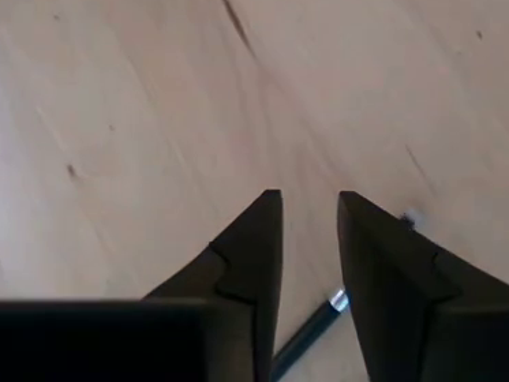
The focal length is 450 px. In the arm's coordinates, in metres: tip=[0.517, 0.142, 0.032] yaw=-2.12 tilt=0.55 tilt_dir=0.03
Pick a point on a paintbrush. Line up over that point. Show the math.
Paintbrush: pixel (314, 328)
Going straight down, the gripper lands at: (343, 201)
Offset right in the image ≈ -0.010 m
Offset up in the image ≈ -0.041 m
Image right, in the arm's axes = (cos(yaw), sin(yaw)) = (cos(-2.12), sin(-2.12)) = (-0.522, -0.853)
Image up, in the arm's axes = (-sin(yaw), cos(yaw)) = (0.853, -0.522)
Move = offset right × image right + offset up × image up = -0.010 × (-0.522, -0.853) + (-0.041) × (0.853, -0.522) = (-0.030, 0.030) m
New position = tip + move = (0.517, 0.142) + (-0.030, 0.030) = (0.487, 0.172) m
Length of the move = √((-0.030)² + 0.030²) = 0.042 m
Lined up before moving (within 0.02 m)? 0.042 ≥ 0.02, so no
